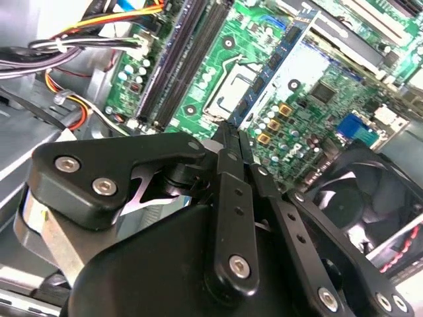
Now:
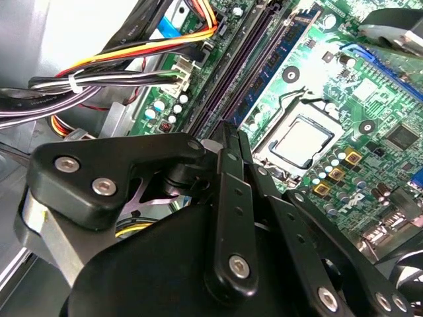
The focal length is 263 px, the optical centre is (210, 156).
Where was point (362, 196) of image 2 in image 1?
[299, 146]
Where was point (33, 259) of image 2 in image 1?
hidden
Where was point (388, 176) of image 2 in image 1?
[318, 127]
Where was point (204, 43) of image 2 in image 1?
[158, 18]
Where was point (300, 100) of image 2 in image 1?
[237, 63]
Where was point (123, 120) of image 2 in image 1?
[104, 85]
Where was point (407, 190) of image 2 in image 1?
[335, 140]
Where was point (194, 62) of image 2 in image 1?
[153, 34]
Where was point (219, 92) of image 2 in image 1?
[174, 58]
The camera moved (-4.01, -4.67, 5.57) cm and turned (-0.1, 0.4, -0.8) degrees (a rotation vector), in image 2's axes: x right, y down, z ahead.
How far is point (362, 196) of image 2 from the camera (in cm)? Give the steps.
In image 1: (299, 146)
Lens distortion: small
Without the rotation = (299, 146) rotated by (0.1, -0.4, 0.8) degrees = (297, 147)
Shift in x = 297 - 362 = -65 px
Pixels from centre = 297 - 210 = 87 px
Depth = (focal length × move right - pixels from centre × move ahead) / shift = (263 × (-4.01) - 87 × 5.57) / (-65) = (-1054.63 - 484.59) / (-65) = -1539.22 / (-65) = 23.7 cm
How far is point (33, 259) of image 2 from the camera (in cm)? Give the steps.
In image 1: hidden, so can't triangulate
Estimated depth ≈ 19.6 cm
